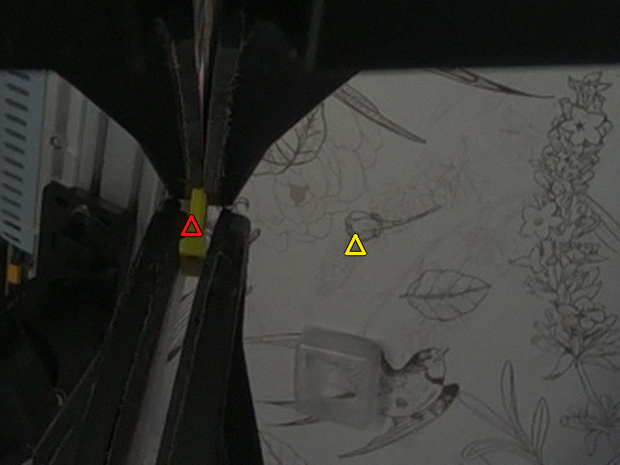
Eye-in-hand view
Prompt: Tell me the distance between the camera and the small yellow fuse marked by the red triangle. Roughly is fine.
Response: 134 millimeters

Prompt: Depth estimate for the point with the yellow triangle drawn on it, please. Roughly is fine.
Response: 439 millimeters

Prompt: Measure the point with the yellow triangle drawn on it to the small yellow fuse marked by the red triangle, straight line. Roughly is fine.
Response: 308 millimeters

